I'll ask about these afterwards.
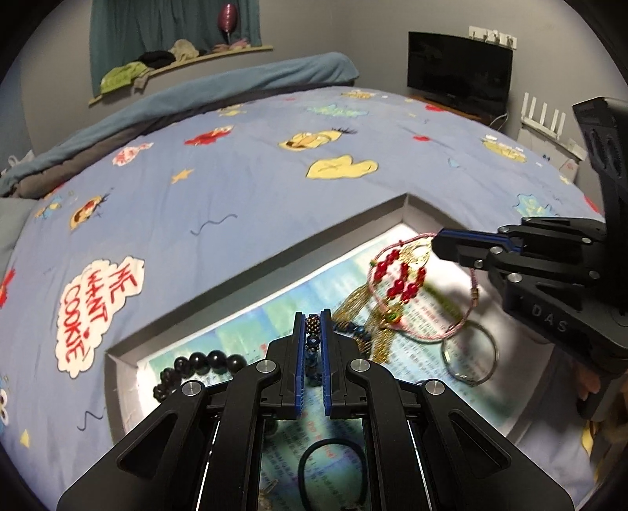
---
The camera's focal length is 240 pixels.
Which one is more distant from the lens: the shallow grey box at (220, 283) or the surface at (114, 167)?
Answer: surface at (114, 167)
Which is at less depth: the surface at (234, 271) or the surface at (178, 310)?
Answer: surface at (178, 310)
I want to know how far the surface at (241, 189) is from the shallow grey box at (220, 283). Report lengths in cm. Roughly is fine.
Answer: 19
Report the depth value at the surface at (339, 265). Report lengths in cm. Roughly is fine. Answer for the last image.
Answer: 20
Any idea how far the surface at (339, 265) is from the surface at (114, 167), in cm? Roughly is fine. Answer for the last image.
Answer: 68
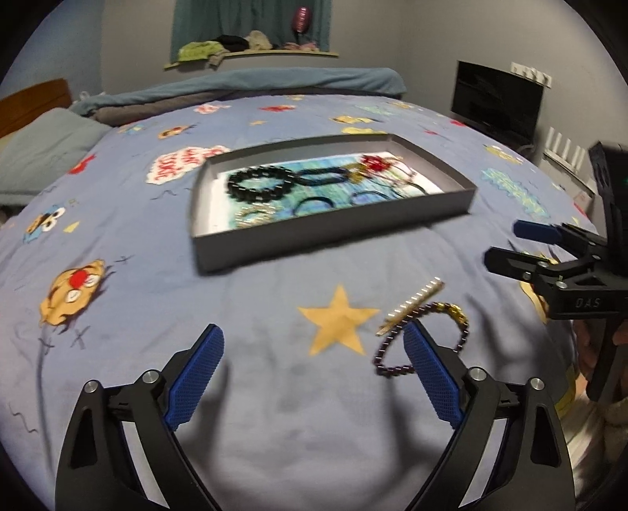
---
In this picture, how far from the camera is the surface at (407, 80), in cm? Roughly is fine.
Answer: 178
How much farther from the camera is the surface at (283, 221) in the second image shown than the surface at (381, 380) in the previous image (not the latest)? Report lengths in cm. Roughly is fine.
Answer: 11
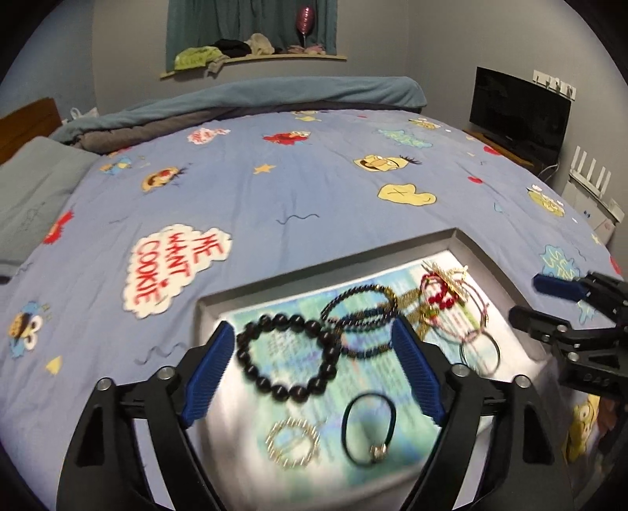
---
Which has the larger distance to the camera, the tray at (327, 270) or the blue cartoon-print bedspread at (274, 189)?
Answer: blue cartoon-print bedspread
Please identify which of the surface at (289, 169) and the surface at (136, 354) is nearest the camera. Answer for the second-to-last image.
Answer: surface at (136, 354)
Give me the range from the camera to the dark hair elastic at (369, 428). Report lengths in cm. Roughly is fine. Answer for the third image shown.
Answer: 14
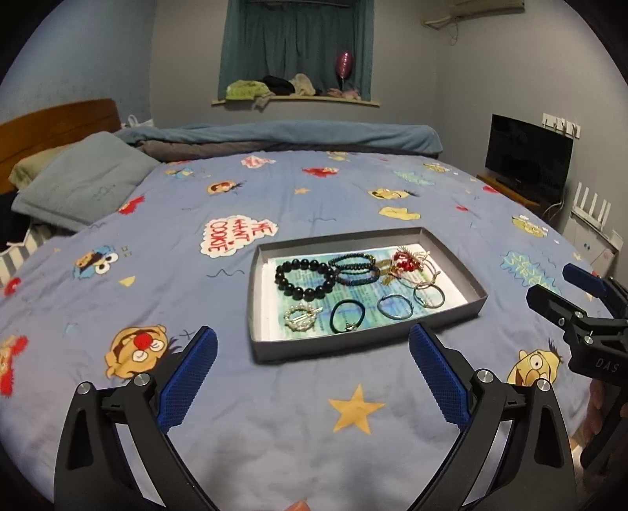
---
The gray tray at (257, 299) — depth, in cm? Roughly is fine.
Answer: 30
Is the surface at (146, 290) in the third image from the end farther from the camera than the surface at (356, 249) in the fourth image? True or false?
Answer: false
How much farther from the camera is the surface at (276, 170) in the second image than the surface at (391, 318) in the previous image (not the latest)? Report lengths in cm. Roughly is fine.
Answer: 8
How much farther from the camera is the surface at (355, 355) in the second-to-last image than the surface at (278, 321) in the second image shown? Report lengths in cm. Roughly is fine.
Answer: 4
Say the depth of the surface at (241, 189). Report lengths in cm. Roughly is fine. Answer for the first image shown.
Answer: 30
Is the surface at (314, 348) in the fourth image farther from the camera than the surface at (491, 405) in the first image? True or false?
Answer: true
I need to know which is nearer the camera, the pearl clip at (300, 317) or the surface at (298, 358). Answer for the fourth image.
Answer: surface at (298, 358)
